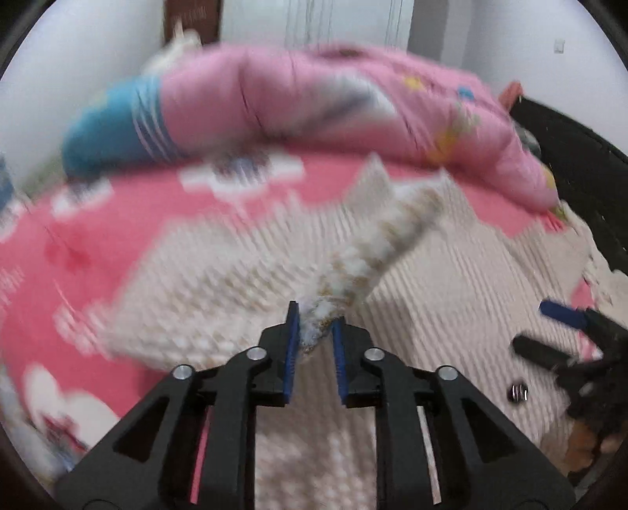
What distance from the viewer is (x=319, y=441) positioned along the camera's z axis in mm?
136

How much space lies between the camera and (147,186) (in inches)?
16.71

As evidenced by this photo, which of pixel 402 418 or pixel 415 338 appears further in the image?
pixel 415 338

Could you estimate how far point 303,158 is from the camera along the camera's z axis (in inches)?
21.52

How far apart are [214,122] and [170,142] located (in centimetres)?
12.5

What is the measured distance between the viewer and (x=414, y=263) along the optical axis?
249mm

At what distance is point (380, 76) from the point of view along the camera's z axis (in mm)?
506

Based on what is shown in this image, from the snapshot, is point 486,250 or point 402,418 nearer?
point 402,418

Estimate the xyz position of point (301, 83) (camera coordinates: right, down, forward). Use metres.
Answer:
(-0.032, -0.384, 0.460)

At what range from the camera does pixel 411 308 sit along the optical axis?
208 millimetres

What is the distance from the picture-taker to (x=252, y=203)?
0.387 meters

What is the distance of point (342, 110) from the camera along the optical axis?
1.652 feet

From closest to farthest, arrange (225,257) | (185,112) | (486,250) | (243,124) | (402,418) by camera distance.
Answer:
1. (402,418)
2. (225,257)
3. (486,250)
4. (185,112)
5. (243,124)

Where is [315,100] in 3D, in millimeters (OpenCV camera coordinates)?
(1, -349, 485)

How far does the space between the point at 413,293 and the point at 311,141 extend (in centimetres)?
49.8

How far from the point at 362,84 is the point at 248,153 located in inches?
13.39

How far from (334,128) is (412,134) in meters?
0.195

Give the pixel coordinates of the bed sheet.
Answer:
[98,235]
